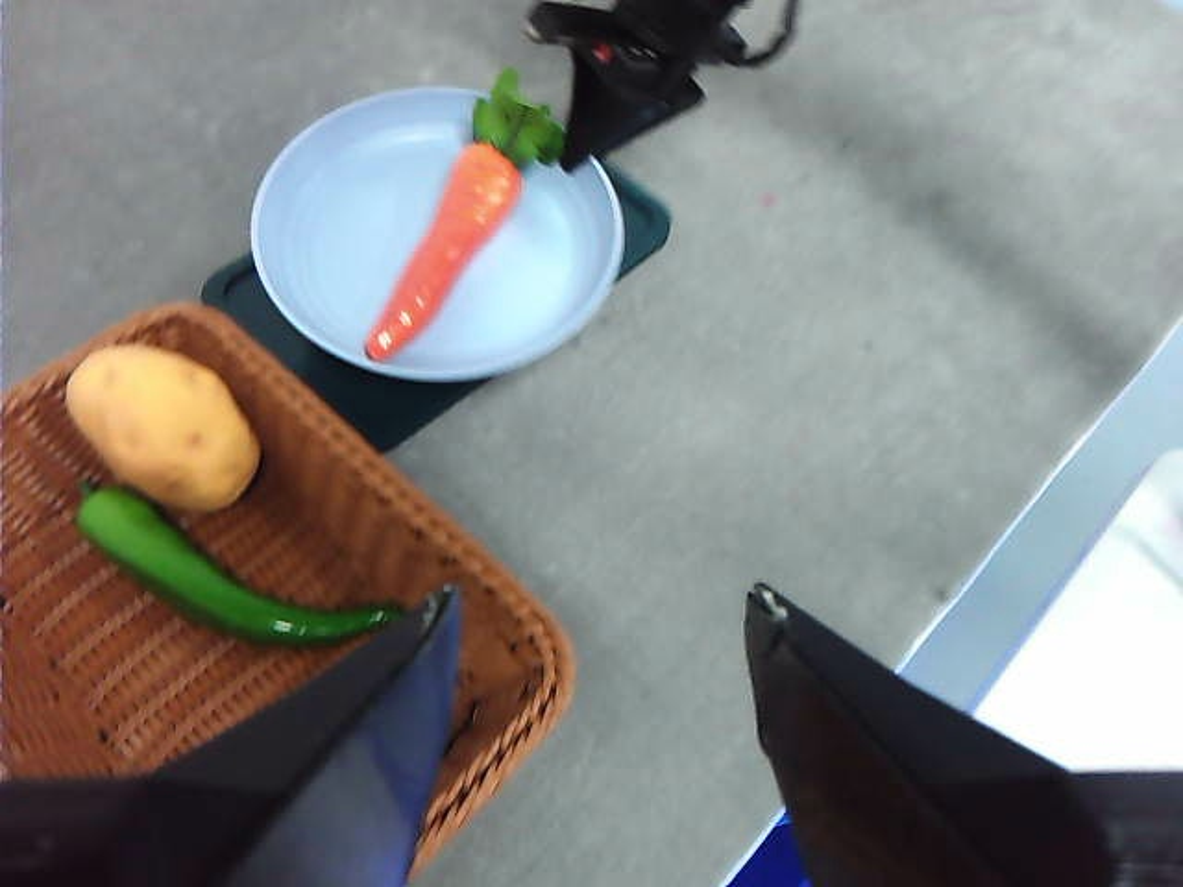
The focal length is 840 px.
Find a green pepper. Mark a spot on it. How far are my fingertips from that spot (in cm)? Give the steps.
Where the fingertips would meet: pixel (604, 613), depth ≈ 13.3 cm
Green pepper: pixel (206, 573), depth ≈ 38.1 cm
Ahead = object depth - fingertip depth = 38.1 - 13.3 = 24.8 cm
Right of the fingertips ≈ -18.0 cm
Down from the fingertips ≈ 3.2 cm
Total distance = √(ahead² + right² + down²) = √(24.8² + (-18.0)² + 3.2²) = 30.8 cm
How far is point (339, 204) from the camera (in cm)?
54.0
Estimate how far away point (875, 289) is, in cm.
55.4
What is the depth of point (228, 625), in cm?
37.5
